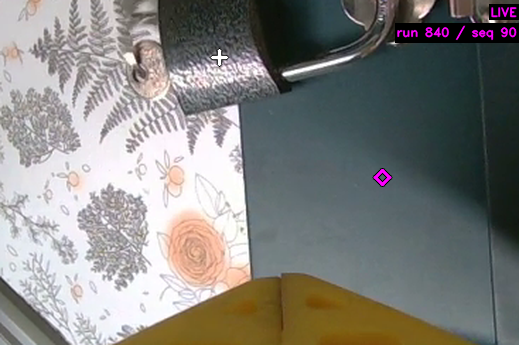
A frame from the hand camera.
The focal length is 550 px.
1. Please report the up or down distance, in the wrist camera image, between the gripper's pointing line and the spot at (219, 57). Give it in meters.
0.024 up
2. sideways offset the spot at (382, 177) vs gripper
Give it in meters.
0.025 to the right
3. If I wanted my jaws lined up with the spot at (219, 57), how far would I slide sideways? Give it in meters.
0.013 to the left
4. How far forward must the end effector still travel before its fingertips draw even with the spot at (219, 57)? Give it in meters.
0.052
